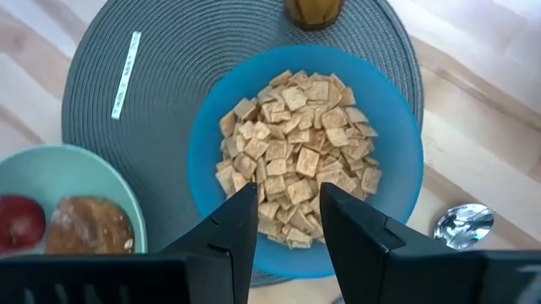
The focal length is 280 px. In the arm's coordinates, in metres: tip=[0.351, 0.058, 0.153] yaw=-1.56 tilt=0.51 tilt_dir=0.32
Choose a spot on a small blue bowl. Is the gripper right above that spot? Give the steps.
Small blue bowl: pixel (301, 263)
Spot straight below the gripper: (308, 192)
Gap right in the image ≈ -0.006 m
Gap up in the image ≈ -0.055 m
Image right, in the arm's axes = (cos(yaw), sin(yaw)) = (cos(-1.56), sin(-1.56)) = (0.011, -1.000)
Image up, in the arm's axes = (-sin(yaw), cos(yaw)) = (1.000, 0.011)
Move = gap right · image right + gap up · image up = -0.006 · (0.011, -1.000) + (-0.055) · (1.000, 0.011) = (-0.055, 0.005) m
New position = tip + move = (0.351, 0.058) + (-0.055, 0.005) = (0.296, 0.063) m
Length of the move = √((-0.055)² + 0.005²) = 0.055 m
Lined up (within 0.02 m)? 0.055 ≥ 0.02, so no
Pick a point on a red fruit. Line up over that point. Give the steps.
Red fruit: pixel (21, 210)
Spot straight below the gripper: (308, 192)
Gap right in the image ≈ -0.286 m
Gap up in the image ≈ -0.021 m
Image right, in the arm's axes = (cos(yaw), sin(yaw)) = (cos(-1.56), sin(-1.56)) = (0.011, -1.000)
Image up, in the arm's axes = (-sin(yaw), cos(yaw)) = (1.000, 0.011)
Move = gap right · image right + gap up · image up = -0.286 · (0.011, -1.000) + (-0.021) · (1.000, 0.011) = (-0.024, 0.286) m
New position = tip + move = (0.351, 0.058) + (-0.024, 0.286) = (0.327, 0.344) m
Length of the move = √((-0.024)² + 0.286²) = 0.287 m
Lined up before moving (within 0.02 m)? 0.287 ≥ 0.02, so no
